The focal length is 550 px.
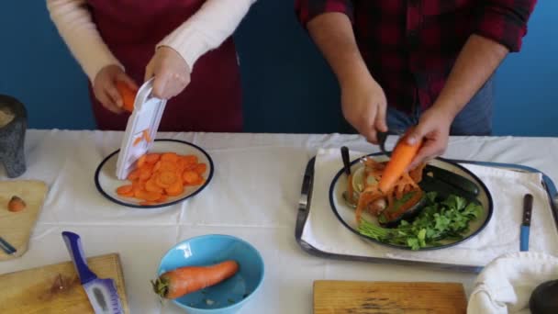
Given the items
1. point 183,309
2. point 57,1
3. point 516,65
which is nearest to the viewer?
point 183,309

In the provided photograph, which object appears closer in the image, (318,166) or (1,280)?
(1,280)

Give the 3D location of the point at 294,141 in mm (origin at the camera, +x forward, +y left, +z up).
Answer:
(1321, -36, 36)

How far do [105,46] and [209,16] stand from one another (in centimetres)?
27

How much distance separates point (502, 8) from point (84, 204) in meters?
0.97

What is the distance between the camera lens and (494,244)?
3.27ft

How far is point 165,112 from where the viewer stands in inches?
59.3

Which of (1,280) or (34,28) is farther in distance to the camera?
(34,28)

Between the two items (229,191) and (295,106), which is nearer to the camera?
(229,191)

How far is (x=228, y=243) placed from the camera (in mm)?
1009

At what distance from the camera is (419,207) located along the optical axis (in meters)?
1.04

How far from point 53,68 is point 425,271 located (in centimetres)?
155

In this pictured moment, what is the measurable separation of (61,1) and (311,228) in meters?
0.82

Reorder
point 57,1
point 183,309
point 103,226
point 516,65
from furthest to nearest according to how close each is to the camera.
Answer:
point 516,65, point 57,1, point 103,226, point 183,309

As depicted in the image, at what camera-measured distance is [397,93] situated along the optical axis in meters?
1.44

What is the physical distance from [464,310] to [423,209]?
219mm

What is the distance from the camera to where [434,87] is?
1376 millimetres

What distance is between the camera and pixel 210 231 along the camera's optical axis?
42.6 inches

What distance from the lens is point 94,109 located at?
155 cm

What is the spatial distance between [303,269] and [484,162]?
1.61 ft

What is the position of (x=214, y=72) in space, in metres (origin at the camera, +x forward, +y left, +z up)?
(1.48, 0.17, 0.22)

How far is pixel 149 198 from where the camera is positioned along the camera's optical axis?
115cm

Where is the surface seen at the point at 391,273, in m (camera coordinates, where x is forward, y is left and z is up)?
(0.98, -0.20, -0.21)
